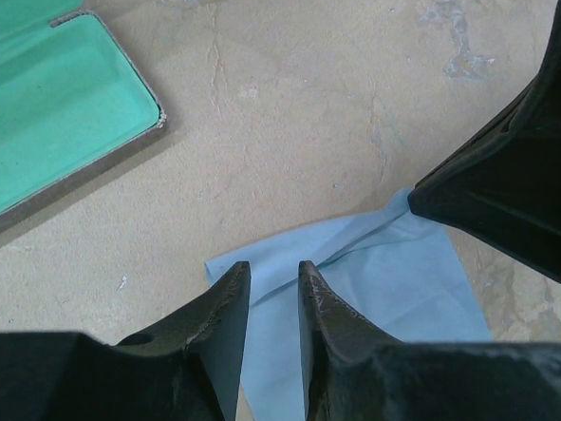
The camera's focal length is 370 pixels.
Operator: State how much farther from the camera the spot at pixel column 116, row 123 is than the spot at pixel column 225, row 355.
Robot: 3.7 in
Operator: How much is the distance from the spot at pixel column 447, row 297 to the spot at pixel column 342, row 109?
Robot: 4.8 in
Operator: How far is the spot at pixel column 291, row 85 from where the picture was taken?
Robot: 8.0 in
Operator: distance camera the spot at pixel column 17, row 108
Robot: 7.0 in
Operator: Camera-to-spot at pixel column 330, row 182 range?
Robot: 7.9 in
Operator: depth from camera for the spot at pixel column 447, row 297
Robot: 8.0 in
Operator: Tell me the distance from the camera to the spot at pixel column 342, row 109.
Robot: 8.1 in
Operator: How far is it from the spot at pixel column 17, row 108 over to the spot at pixel column 291, row 85?
Robot: 5.3 in
